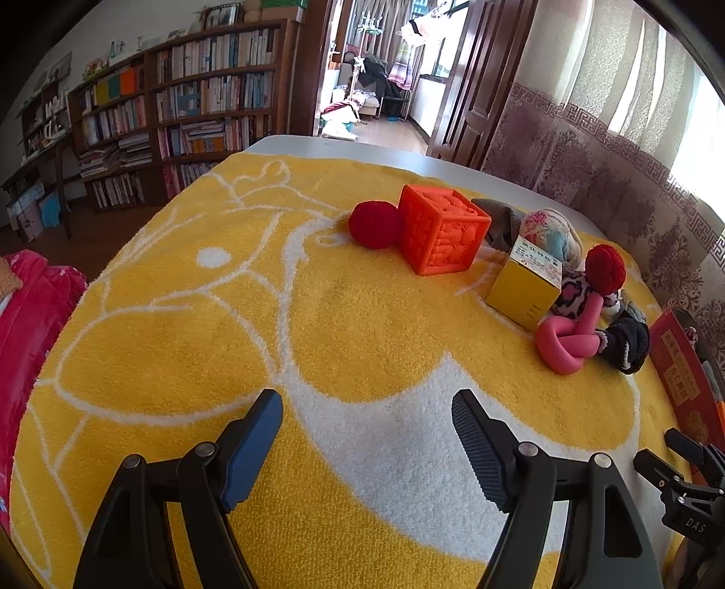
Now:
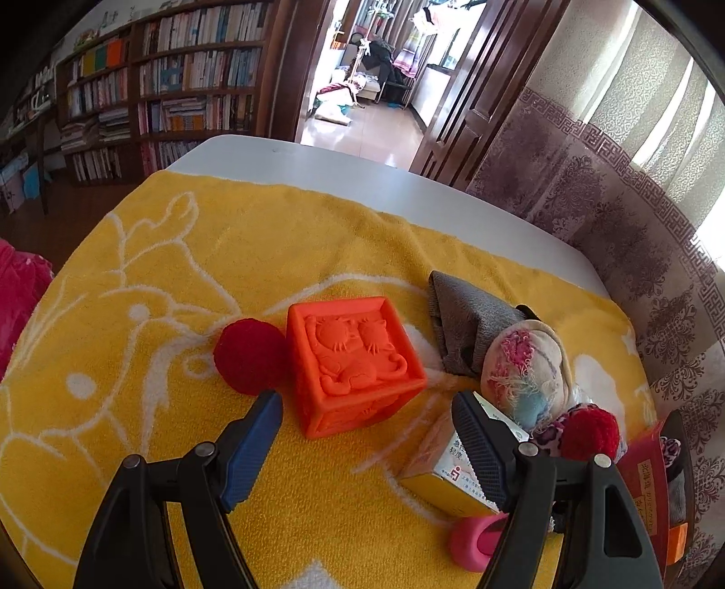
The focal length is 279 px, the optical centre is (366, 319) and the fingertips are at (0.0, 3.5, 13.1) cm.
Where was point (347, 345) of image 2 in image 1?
[443, 201]
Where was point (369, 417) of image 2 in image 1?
[458, 258]
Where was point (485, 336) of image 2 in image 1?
[515, 220]
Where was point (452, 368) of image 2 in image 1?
[499, 247]
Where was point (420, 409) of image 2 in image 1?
[486, 268]
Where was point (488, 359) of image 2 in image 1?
[521, 230]
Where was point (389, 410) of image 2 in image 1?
[469, 253]
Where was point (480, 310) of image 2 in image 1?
[508, 206]
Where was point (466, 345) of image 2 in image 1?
[505, 232]
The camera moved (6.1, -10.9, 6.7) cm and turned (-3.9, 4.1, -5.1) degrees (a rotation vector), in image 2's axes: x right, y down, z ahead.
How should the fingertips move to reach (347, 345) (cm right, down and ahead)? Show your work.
Same point in image 1: (443, 201)
Lens distortion: too large to triangulate
Depth by eye ≈ 12.2 cm
Right of the camera = (x - centre x) · depth / focal length = (347 - 366) · 12.2 / 279 = -0.8 cm
Down from the camera = (y - centre y) · depth / focal length = (345 - 319) · 12.2 / 279 = 1.1 cm
From the fingertips = (right, down, depth) - fingertips = (-0.8, 1.1, 12.2) - (0.0, 3.5, 13.1) = (-0.8, -2.4, -0.9) cm
If I closed now, would that point be between the fingertips? no
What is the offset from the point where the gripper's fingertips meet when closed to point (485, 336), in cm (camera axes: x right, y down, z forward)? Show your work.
Same point in image 1: (515, 220)
Lens distortion: too large to triangulate
Depth by eye ≈ 16.3 cm
Right of the camera ≈ 7.4 cm
Down from the camera ≈ 1.1 cm
From the fingertips = (right, down, depth) - fingertips = (7.4, 1.1, 16.3) - (0.0, 3.5, 13.1) = (7.4, -2.4, 3.2) cm
If I closed now, would that point be between the fingertips? no
